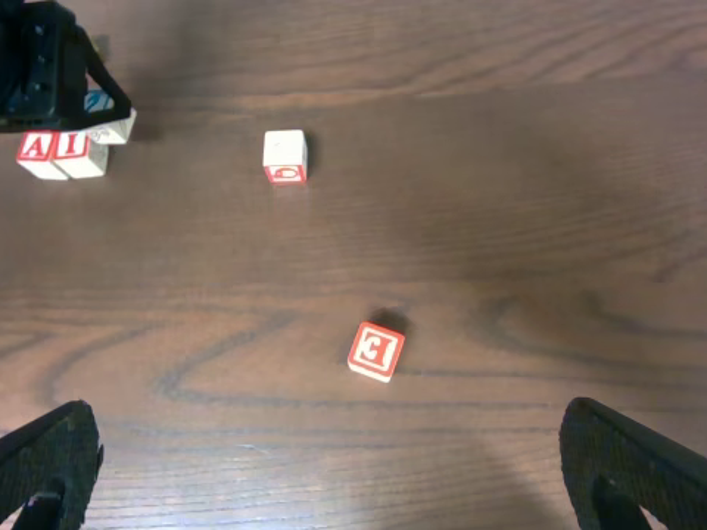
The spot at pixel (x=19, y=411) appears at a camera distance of 13.3 inches.
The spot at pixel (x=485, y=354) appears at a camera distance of 13.4 inches.
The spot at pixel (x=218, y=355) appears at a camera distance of 13.6 inches.
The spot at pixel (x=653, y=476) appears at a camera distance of 2.8 inches.
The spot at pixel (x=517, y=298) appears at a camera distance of 13.9 inches.
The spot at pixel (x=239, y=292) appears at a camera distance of 14.2 inches.
